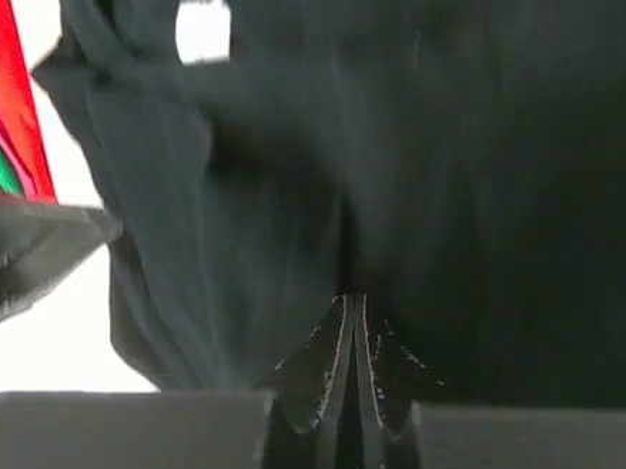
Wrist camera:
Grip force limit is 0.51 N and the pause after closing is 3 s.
Is pixel 26,150 or the dark cloth at pixel 541,143 the nearer one?
Pixel 26,150 and the dark cloth at pixel 541,143 differ in depth, and the closer of them is the dark cloth at pixel 541,143.
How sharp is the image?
Somewhat blurry and grainy.
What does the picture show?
A close view of dark, creased fabric on a white surface, with dark gripper parts at the edges of the frame.
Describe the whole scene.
A dark, wrinkled cloth fills most of the view, with a white surface showing at the left and through a small gap near the top. Something red and something green are partly visible at the left edge. Dark gripper parts stick into the frame from the left and the bottom.
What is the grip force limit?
The grip force limit is 0.51 N.
